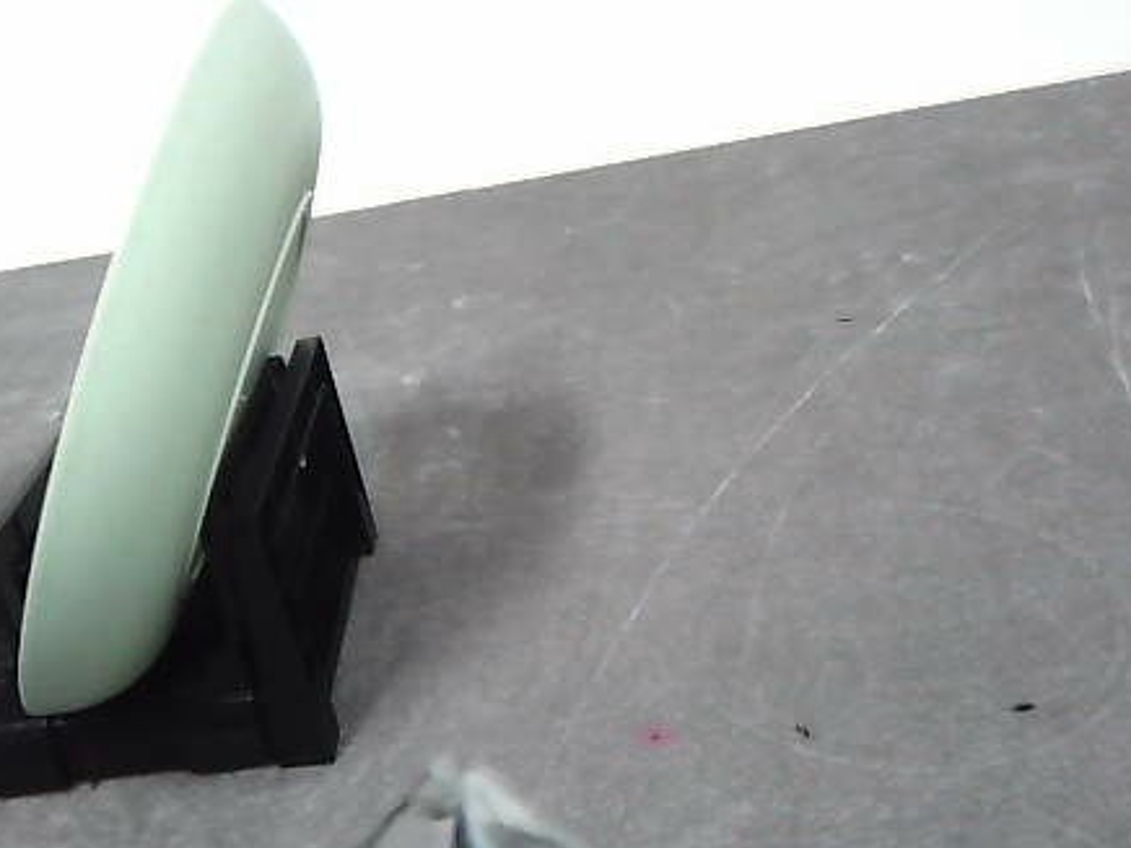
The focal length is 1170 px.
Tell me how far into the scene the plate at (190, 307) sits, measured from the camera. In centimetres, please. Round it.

24

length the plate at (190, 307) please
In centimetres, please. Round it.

17

